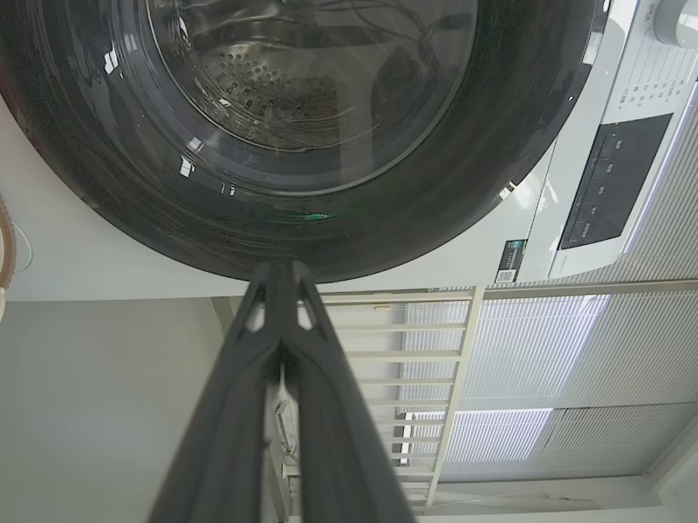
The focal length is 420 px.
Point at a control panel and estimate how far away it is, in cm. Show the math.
Pixel: (613, 174)
Endpoints: (585, 245), (636, 119)
Size in the image = sqrt((636 - 585)^2 + (245 - 119)^2) = 136 px
Actual size ≈ 15.0 cm
Depth = focal length * actual size / size in the image = 420 * 15.0 / 136 = 46.3 cm
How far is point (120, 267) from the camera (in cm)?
47.2
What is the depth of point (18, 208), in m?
0.447
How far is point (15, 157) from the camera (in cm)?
41.9
